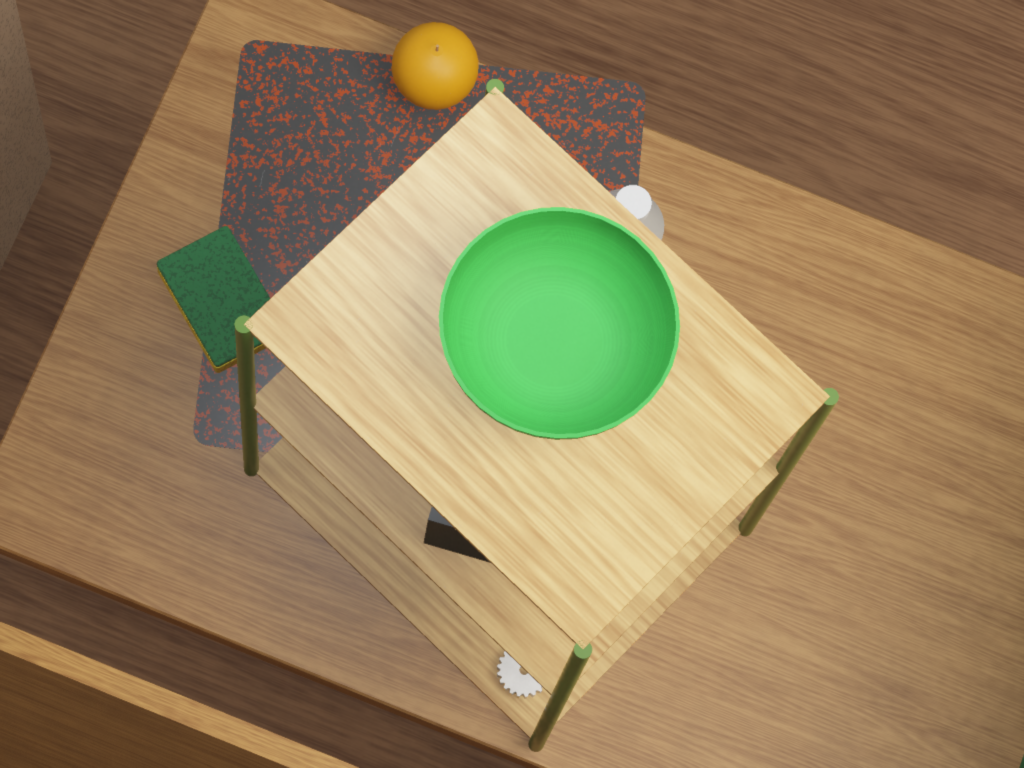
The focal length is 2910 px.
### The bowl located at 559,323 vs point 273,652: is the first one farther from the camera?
No

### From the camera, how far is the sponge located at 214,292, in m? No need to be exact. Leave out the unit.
2.5

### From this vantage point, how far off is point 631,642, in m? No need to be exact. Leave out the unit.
2.5

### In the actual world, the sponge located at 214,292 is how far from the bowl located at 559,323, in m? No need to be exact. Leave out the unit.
0.5

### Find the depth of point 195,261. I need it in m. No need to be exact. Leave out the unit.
2.6

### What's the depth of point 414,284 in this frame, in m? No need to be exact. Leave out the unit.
2.1

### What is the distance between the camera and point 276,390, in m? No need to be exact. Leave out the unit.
2.3

